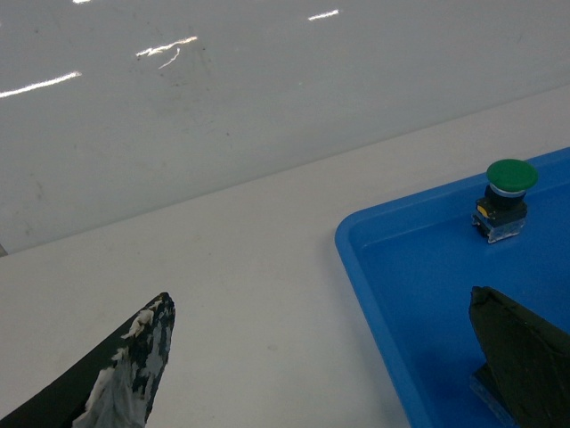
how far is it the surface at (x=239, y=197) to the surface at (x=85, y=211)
22.1 centimetres

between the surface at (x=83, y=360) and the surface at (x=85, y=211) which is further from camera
the surface at (x=85, y=211)

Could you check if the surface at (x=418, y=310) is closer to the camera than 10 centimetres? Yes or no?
no

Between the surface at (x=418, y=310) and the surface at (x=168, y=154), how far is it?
36.7 centimetres

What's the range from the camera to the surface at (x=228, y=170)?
50.7 centimetres

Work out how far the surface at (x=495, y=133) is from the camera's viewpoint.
46.5 centimetres

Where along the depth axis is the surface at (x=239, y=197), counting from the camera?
47.7 centimetres

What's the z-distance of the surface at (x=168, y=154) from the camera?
48.4 centimetres

